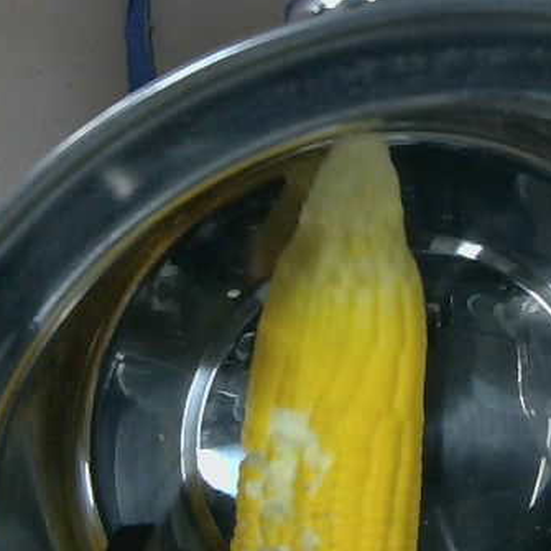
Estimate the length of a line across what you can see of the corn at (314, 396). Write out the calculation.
Real size ≈ 4.4 cm
Endpoints: (249, 393), (422, 402)
Apparent size = √((422 − 249)² + (402 − 393)²) = 173 px
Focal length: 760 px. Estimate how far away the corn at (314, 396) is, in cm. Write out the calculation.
Depth = focal length × real size ÷ apparent size = 760 × 4.4 ÷ 173 = 19.3 cm
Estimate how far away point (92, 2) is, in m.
0.248
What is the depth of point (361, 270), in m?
0.187
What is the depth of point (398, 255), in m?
0.191
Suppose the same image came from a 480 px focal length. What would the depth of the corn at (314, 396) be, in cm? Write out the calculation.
Depth = focal length × real size ÷ apparent size = 480 × 4.4 ÷ 173 = 12.2 cm
